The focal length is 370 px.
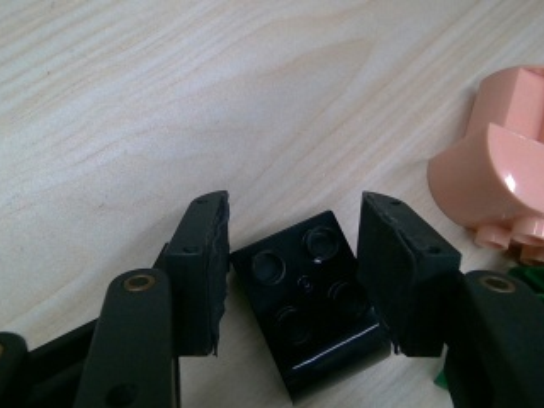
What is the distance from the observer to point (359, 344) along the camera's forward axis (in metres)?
0.096

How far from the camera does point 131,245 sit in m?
0.116

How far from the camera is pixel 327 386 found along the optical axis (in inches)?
4.24

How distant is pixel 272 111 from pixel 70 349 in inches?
3.77

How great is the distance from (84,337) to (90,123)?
83 mm

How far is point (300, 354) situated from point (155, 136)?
3.29 inches

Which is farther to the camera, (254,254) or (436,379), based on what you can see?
(436,379)

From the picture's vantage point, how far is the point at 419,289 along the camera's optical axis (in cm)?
7.1

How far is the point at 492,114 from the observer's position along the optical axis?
12.3 centimetres

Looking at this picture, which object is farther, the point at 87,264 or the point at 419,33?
the point at 419,33

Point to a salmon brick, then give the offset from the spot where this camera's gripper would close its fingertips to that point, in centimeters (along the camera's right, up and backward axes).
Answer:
(541, 170), offset (6.4, 1.5, 1.3)

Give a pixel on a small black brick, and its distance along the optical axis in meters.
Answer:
(310, 294), 0.095 meters

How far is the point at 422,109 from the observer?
136 millimetres

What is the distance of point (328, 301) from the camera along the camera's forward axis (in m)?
0.095

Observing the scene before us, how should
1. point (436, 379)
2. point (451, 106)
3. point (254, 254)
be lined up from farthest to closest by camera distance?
point (451, 106), point (436, 379), point (254, 254)

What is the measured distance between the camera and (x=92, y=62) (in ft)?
0.418

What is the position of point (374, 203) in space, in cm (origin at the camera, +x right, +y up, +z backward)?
(2.5, 0.0, -9.1)

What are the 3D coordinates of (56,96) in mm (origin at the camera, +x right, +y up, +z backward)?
(-74, 37, -123)

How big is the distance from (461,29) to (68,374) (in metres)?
0.168
